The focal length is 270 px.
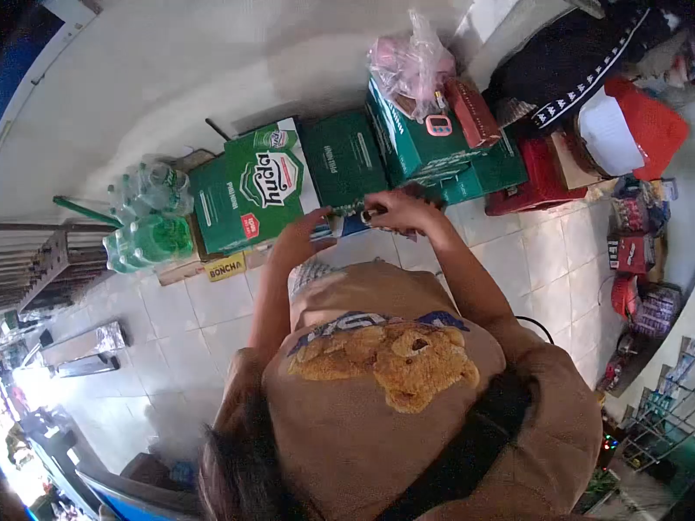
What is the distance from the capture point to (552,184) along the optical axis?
72.8cm

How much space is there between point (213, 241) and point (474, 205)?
1365 mm

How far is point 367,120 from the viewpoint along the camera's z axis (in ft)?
2.831

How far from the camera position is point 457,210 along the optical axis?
141.4cm

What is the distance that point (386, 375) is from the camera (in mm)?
195

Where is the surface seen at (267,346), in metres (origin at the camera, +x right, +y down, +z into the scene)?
(-0.126, 0.134, 0.387)

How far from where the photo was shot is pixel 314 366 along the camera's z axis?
0.704 ft

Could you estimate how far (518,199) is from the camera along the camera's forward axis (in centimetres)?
88.3

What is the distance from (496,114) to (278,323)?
975 millimetres

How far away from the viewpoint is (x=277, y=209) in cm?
94.4

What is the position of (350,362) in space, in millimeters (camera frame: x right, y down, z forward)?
(2, 85, 211)

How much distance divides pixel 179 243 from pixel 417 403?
1012 mm

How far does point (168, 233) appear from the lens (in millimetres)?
799

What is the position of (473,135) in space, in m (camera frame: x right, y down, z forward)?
(0.327, -0.328, 0.583)

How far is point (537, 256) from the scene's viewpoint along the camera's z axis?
1347 millimetres

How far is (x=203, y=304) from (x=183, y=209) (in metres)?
0.612
